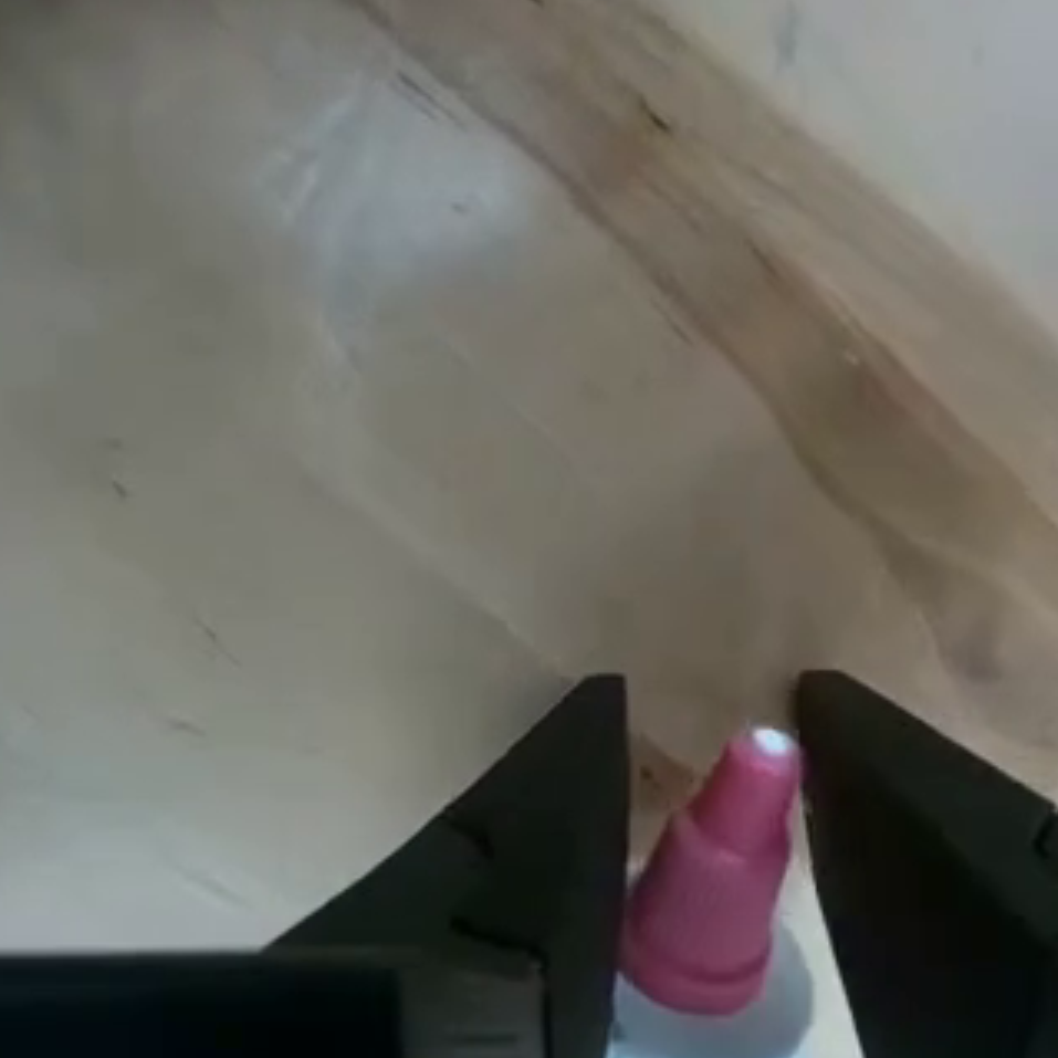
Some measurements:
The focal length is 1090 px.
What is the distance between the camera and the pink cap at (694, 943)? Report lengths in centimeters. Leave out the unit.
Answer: 9.9
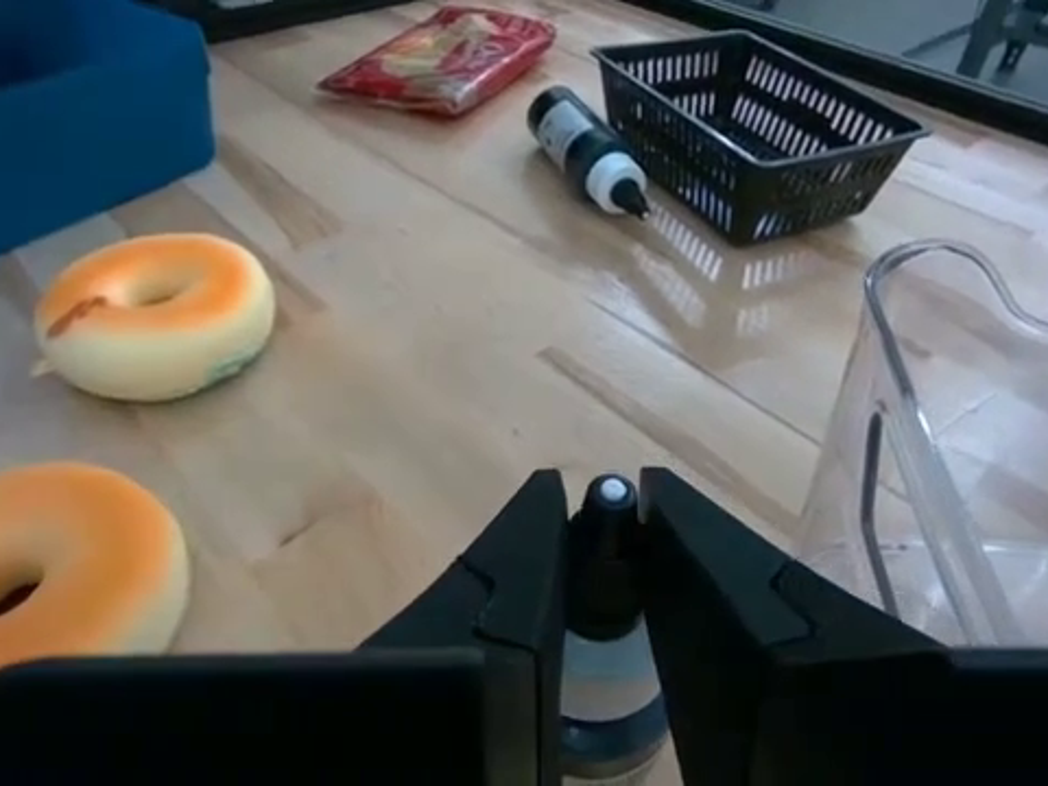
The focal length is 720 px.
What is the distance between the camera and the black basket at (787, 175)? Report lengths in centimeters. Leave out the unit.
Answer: 32.2
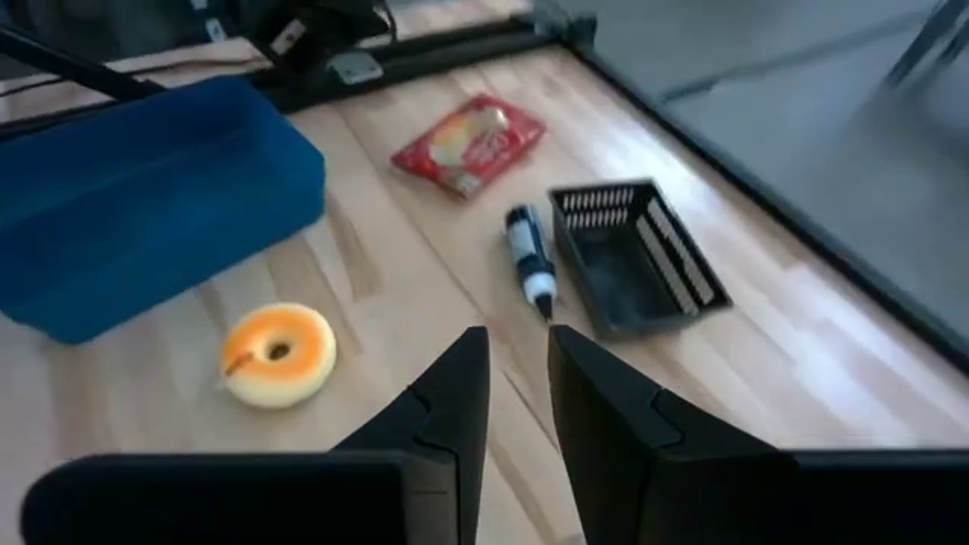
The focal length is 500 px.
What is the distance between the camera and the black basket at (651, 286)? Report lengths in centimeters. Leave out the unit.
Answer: 46.7
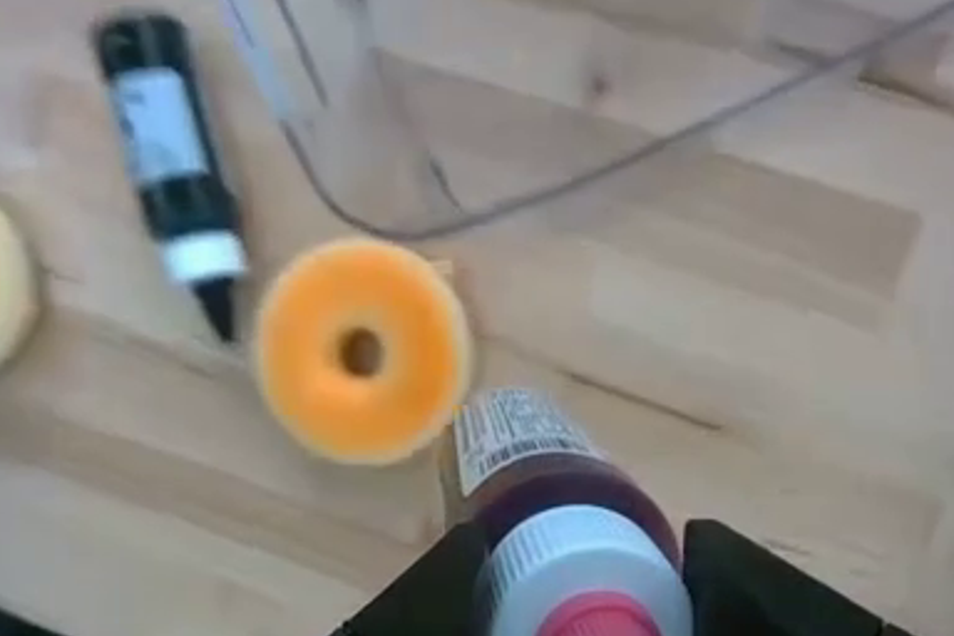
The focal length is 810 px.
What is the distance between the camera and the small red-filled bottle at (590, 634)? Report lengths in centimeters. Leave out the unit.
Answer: 9.7
